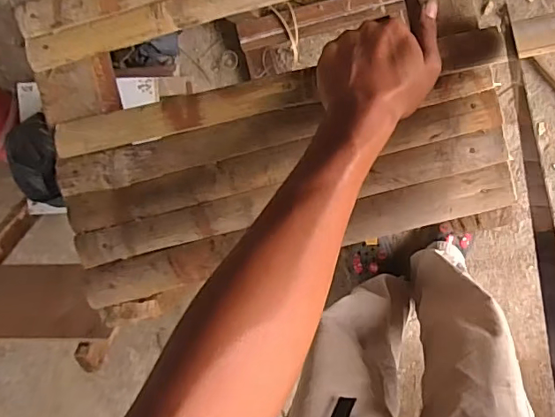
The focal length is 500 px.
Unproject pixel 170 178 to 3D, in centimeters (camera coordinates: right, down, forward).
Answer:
(-9.3, -3.1, 48.6)

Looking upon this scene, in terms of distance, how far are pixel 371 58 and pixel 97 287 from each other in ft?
1.076

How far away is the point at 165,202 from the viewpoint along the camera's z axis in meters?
0.490

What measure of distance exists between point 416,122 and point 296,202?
15.9 cm

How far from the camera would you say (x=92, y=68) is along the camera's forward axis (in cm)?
49.1

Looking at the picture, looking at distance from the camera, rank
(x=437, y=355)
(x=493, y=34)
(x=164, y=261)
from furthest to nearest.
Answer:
(x=437, y=355) > (x=164, y=261) > (x=493, y=34)

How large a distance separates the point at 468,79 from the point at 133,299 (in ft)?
1.214

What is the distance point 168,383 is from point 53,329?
58.4 cm

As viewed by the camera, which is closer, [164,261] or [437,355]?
[164,261]

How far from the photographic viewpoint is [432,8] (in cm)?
39.5

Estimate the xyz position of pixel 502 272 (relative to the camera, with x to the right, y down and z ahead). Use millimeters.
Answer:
(546, 153, 1163)

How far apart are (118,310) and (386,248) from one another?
2.532 ft

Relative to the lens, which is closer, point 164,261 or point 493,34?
point 493,34

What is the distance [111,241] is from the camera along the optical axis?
0.510 meters

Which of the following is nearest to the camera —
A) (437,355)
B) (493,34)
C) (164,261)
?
(493,34)

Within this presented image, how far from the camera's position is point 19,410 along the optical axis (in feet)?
4.867

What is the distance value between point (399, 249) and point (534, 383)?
1.514 feet

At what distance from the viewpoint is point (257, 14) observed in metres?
1.116

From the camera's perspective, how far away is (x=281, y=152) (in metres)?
0.454

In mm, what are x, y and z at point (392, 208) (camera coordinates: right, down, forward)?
(106, -2, 448)

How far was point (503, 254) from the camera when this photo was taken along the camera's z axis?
1.156 meters

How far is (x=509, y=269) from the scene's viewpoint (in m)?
1.160
